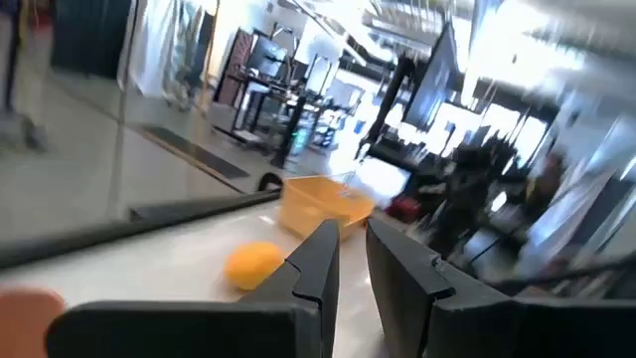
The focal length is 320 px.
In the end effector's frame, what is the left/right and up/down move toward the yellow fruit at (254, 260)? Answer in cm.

left 8.7, then down 15.7

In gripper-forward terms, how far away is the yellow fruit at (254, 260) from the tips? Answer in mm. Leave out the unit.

225

